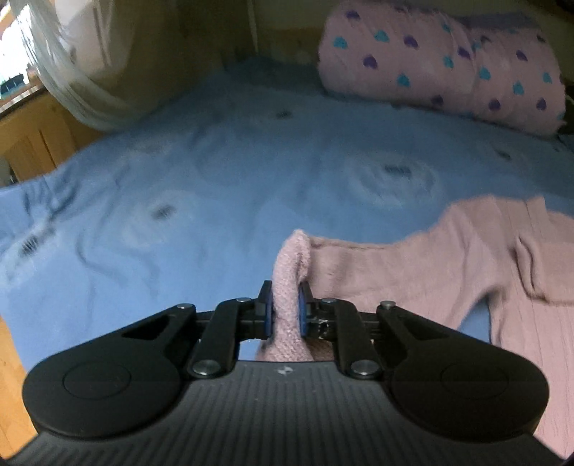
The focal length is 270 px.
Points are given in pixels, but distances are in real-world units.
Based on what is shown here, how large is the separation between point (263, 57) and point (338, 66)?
2.620 feet

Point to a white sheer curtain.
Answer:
[72,82]

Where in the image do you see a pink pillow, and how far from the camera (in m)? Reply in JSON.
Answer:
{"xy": [441, 60], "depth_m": 0.567}

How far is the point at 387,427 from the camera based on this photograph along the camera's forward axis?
0.039 metres

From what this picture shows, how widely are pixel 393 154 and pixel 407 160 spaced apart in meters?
0.034

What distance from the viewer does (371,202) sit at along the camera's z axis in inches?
14.50

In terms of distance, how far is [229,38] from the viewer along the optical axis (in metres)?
1.041

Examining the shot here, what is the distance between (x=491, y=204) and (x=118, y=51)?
39.58 inches

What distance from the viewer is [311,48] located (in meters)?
1.181

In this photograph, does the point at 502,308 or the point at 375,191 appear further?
the point at 375,191

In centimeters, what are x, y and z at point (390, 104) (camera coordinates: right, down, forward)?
(31.8, -37.7, 73.0)

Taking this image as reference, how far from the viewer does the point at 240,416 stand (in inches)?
1.73

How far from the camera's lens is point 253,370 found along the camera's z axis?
59mm

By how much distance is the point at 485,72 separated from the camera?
522 millimetres

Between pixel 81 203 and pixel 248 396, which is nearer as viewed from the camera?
pixel 248 396

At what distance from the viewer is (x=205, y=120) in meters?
0.700

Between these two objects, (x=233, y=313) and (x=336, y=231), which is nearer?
(x=233, y=313)

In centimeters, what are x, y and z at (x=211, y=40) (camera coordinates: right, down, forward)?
(-33.5, -82.2, 94.8)

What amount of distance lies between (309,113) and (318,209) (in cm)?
41.9
